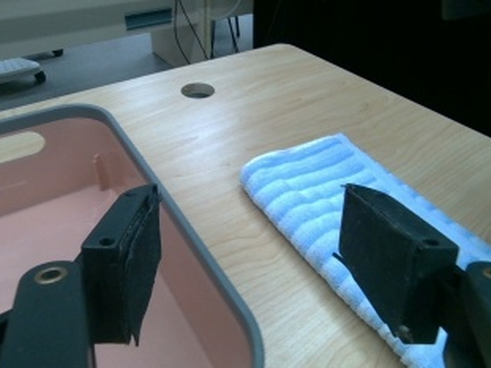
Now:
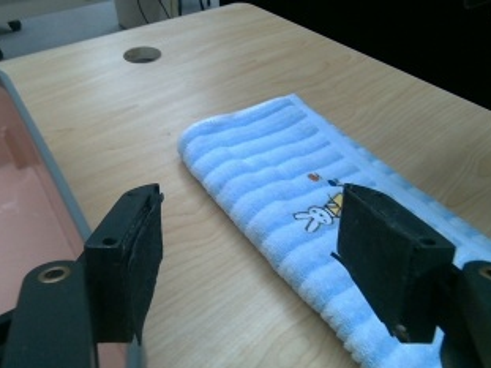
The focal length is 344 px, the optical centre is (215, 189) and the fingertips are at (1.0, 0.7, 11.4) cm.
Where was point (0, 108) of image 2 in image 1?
[99, 139]
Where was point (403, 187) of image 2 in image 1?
[445, 222]
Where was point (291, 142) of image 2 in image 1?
[341, 177]
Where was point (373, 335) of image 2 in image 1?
[428, 351]
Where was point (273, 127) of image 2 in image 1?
[324, 162]
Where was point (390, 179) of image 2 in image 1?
[433, 214]
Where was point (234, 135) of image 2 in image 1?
[290, 168]
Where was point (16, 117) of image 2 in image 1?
[116, 147]
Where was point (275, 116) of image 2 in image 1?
[325, 152]
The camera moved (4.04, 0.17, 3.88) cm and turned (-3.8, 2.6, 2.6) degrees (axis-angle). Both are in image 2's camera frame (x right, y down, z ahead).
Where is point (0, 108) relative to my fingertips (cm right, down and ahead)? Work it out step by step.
Match in image 1: (99, 139)
Lens distortion: small
Corrected for the turn = (99, 139) rotated by (3.8, -2.6, -2.6) degrees = (77, 120)
Parallax in x = 77 - 0 = 77 px
Pixels from centre = 77 - 215 = -138 px
Depth = (focal length · move right - pixels from centre · move ahead) / parallax = (344 · 4.04 - (-138) · 3.88) / 77 = (1389.76 - (-535.44)) / 77 = 1925.2 / 77 = 25.0 cm
Right of the camera ≈ -15.8 cm
Down from the camera ≈ -6.0 cm
Offset = (right, down, depth) - fingertips = (-15.8, -6.0, 25.0) - (1.0, 0.7, 11.4) = (-16.8, -6.7, 13.6) cm
Between the fingers? no
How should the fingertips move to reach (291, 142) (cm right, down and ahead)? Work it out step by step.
Match in image 1: (341, 177)
Lens distortion: small
Corrected for the turn = (341, 177) rotated by (3.8, -2.6, -2.6) degrees = (323, 149)
Parallax in x = 323 - 291 = 32 px
Pixels from centre = 323 - 215 = 108 px
Depth = (focal length · move right - pixels from centre · move ahead) / parallax = (344 · 4.04 - 108 · 3.88) / 32 = (1389.76 - 419.04) / 32 = 970.72 / 32 = 30.3 cm
Right of the camera = (x - centre x) · depth / focal length = (291 - 215) · 30.3 / 344 = 6.7 cm
Down from the camera = (y - centre y) · depth / focal length = (142 - 189) · 30.3 / 344 = -4.1 cm
Offset = (right, down, depth) - fingertips = (6.7, -4.1, 30.3) - (1.0, 0.7, 11.4) = (5.7, -4.8, 18.9) cm
Between the fingers? no
